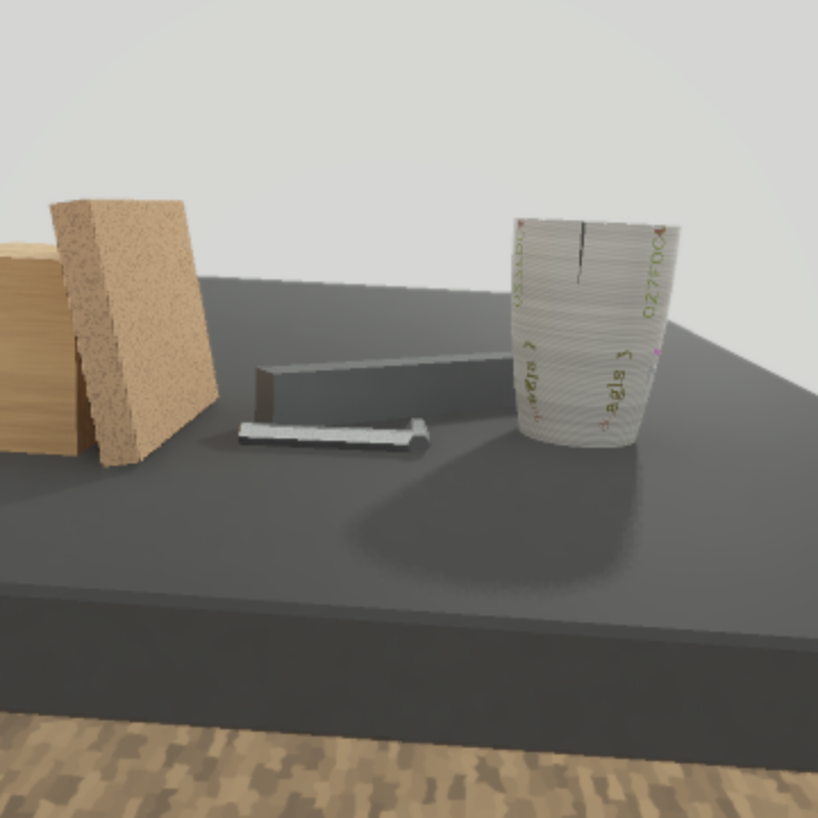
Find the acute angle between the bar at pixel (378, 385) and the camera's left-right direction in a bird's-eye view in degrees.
37
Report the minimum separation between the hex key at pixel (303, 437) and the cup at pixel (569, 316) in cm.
3.8
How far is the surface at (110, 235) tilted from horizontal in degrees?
79
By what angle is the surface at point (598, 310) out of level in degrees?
86
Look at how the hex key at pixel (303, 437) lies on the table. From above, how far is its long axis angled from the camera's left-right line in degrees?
1
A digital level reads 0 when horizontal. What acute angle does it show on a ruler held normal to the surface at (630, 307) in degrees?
4
